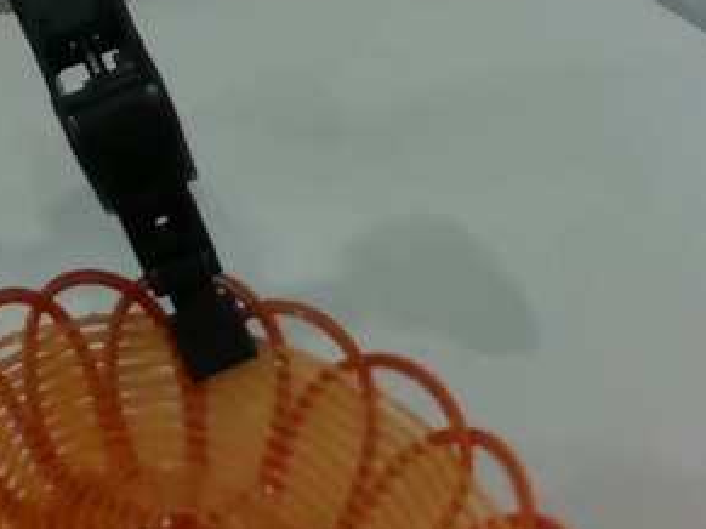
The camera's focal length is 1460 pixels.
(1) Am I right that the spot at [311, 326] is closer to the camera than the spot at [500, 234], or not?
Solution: yes
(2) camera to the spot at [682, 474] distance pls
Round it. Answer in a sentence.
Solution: The range from the camera to the spot at [682, 474] is 0.46 m.
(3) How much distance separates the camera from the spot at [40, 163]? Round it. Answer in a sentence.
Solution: The picture puts the spot at [40, 163] at a depth of 0.63 m.
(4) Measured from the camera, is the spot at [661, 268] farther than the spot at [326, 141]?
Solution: no
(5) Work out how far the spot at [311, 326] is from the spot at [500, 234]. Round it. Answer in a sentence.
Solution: In the real scene, the spot at [311, 326] and the spot at [500, 234] are separated by 0.11 m, point to point.
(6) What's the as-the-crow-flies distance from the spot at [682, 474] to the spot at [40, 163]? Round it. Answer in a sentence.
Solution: The distance from the spot at [682, 474] to the spot at [40, 163] is 0.31 m.
